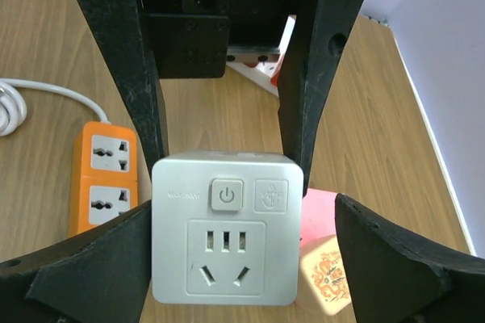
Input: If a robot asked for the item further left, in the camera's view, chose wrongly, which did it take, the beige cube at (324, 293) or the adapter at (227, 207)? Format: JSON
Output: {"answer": "the beige cube"}
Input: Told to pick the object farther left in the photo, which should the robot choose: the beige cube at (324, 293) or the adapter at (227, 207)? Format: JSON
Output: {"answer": "the adapter"}
